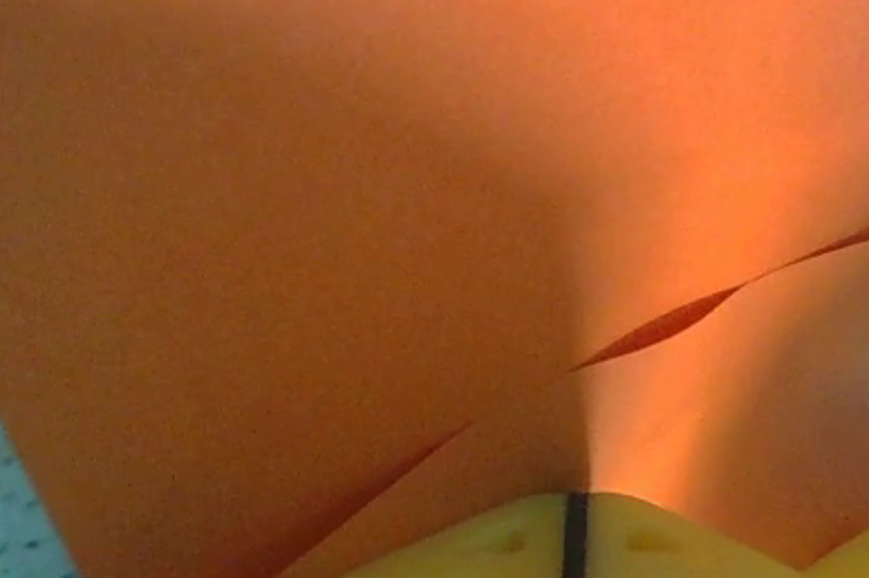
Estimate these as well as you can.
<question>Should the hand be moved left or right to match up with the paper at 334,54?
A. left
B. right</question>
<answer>A</answer>
